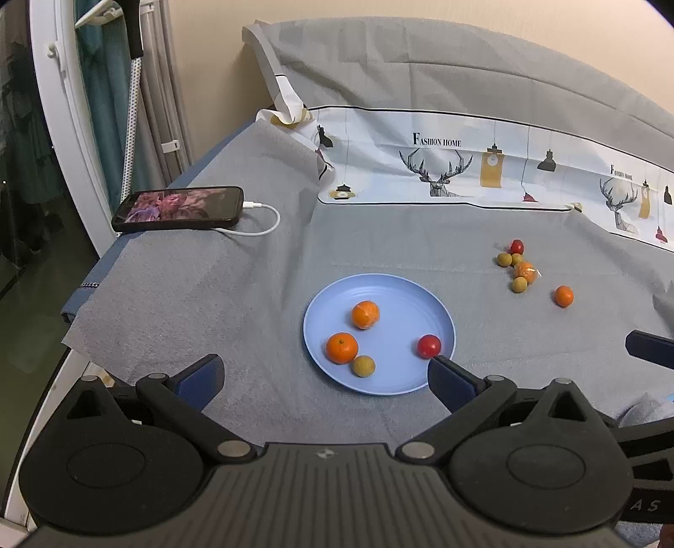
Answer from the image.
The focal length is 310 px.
After releasing the phone, which way in the camera image should the wrist move to get to the orange at column 342, row 345, right or left?
Answer:
Right.
Dragging the mouse pointer from the red tomato at column 429, row 343 to the phone in this image, which way would it move, right or left?
Answer:
Left.
